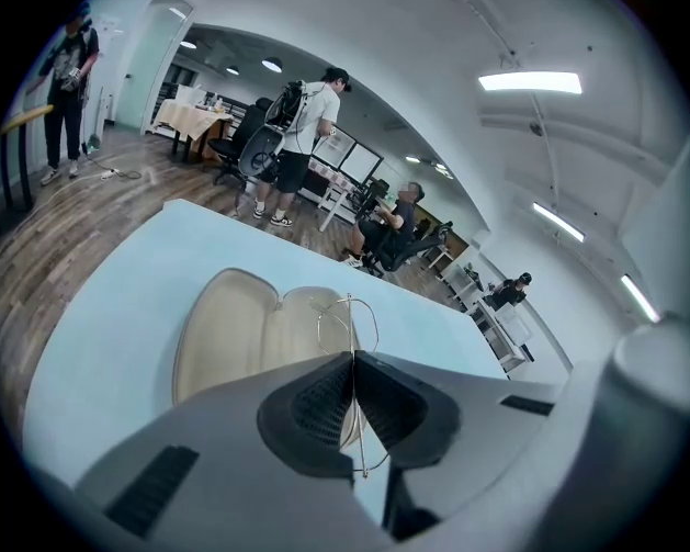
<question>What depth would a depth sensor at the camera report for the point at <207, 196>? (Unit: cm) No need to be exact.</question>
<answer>133 centimeters</answer>
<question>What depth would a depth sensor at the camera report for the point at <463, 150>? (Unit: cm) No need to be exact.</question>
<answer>241 centimeters</answer>
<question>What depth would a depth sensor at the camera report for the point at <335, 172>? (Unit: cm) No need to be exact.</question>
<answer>172 centimeters</answer>
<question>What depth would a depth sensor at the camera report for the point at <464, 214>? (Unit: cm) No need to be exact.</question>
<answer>442 centimeters</answer>
